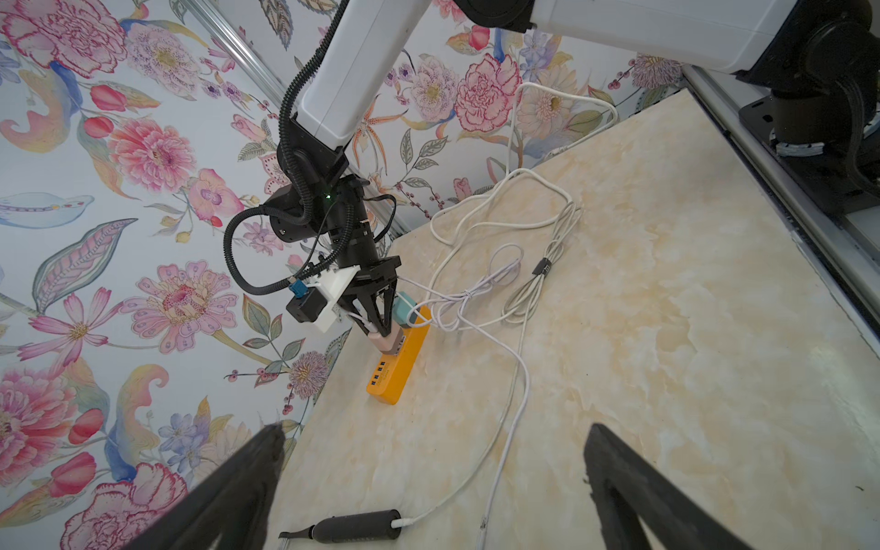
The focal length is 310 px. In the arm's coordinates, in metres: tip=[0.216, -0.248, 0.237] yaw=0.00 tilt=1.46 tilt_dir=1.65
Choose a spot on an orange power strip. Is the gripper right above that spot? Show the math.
Orange power strip: at (389, 376)
Spot straight below the gripper: below the image
Gap right in the image ≈ -0.238 m
Gap up in the image ≈ 0.246 m
Image right, in the arm's axes = (cos(yaw), sin(yaw)) = (cos(0.00), sin(0.00)) = (1.000, 0.000)
Image up, in the arm's axes = (-sin(yaw), cos(yaw)) = (0.000, 1.000)
Move = gap right × image right + gap up × image up = -0.238 × (1.000, 0.000) + 0.246 × (0.000, 1.000) = (-0.238, 0.246) m
Goal = tip + move = (0.216, -0.248) + (-0.238, 0.246) = (-0.022, -0.002) m
Distance to move = √((-0.238)² + 0.246²) = 0.342 m
Lined up (within 0.02 m)? 0.342 ≥ 0.02, so no
